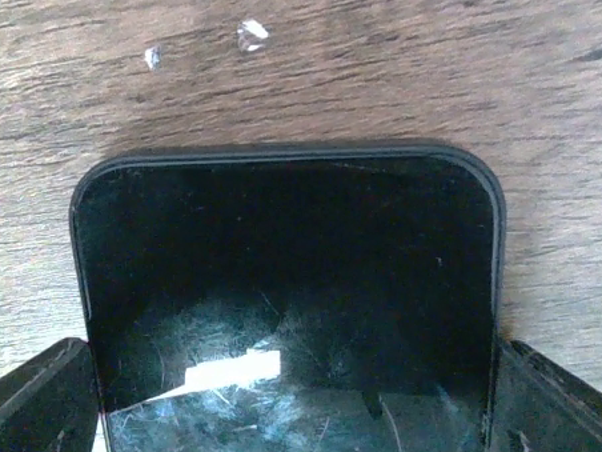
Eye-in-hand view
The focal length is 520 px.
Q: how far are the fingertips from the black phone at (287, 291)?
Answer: about 18 millimetres
